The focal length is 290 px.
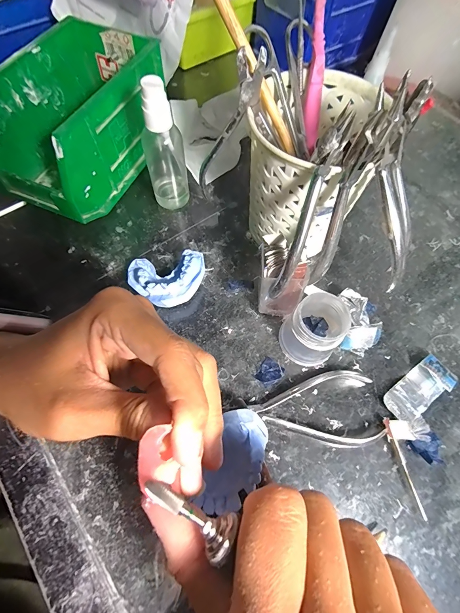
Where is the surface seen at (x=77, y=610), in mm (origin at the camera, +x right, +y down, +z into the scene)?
(-90, 179, 173)

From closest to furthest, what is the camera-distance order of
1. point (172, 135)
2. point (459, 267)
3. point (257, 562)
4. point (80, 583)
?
1. point (257, 562)
2. point (80, 583)
3. point (172, 135)
4. point (459, 267)

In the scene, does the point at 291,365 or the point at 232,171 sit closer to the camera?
the point at 291,365

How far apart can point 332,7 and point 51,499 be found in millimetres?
545

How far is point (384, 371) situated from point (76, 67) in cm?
41.1

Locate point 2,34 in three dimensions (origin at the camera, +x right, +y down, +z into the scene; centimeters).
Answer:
(-24.0, -28.7, 31.0)

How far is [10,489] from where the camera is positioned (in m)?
0.198

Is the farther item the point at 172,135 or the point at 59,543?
the point at 172,135

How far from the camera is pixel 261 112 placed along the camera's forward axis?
199mm

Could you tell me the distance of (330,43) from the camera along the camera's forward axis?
37.3 cm

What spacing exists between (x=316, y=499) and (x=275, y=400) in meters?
0.109

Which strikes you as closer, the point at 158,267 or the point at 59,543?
the point at 59,543

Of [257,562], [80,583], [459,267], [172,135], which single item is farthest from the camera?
[459,267]

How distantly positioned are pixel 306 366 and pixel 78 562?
0.649 ft

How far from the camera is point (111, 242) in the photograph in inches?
10.96

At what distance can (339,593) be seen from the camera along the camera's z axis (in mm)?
84

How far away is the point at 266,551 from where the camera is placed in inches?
3.43

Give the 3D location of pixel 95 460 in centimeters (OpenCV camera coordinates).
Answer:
(-9.3, 10.6, 20.3)

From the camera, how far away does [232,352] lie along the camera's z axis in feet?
0.786

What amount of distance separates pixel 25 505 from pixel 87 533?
0.047 metres

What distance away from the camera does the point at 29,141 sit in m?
0.283

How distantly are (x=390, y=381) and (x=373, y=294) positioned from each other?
0.256 ft

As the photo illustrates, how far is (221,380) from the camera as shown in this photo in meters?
0.229
